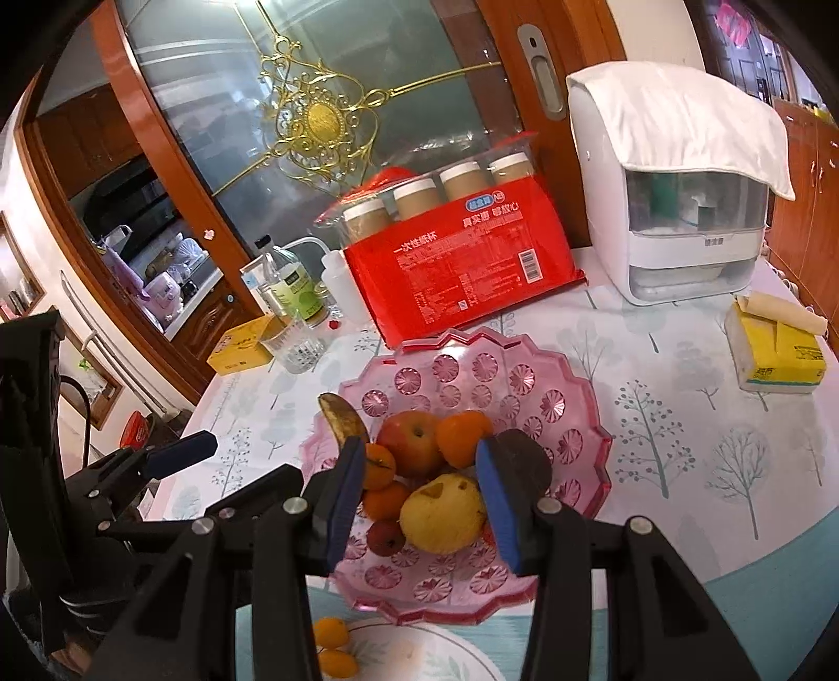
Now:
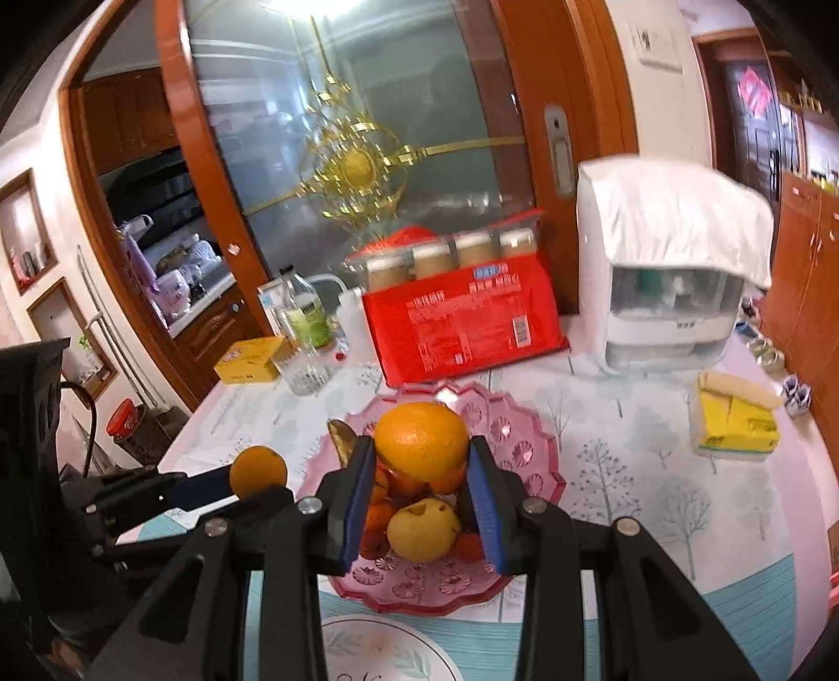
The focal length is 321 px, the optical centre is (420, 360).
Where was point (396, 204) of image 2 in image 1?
[369, 150]
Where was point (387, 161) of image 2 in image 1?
[353, 108]
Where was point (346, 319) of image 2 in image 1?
[333, 282]
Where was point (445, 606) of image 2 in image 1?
[478, 611]
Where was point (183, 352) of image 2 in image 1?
[183, 353]
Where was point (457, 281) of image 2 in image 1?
[448, 216]
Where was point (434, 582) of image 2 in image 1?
[463, 577]
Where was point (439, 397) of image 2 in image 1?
[445, 350]
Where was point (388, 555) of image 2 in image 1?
[405, 547]
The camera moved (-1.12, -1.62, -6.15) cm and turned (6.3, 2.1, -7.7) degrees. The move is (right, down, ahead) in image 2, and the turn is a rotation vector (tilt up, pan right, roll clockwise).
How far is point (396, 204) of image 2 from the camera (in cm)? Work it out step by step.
In image 1: (369, 150)
Lens distortion: too large to triangulate
Depth ≈ 53.5 cm
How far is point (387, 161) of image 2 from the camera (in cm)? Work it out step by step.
In image 1: (353, 108)
Lens distortion: too large to triangulate
Depth ≈ 48.4 cm
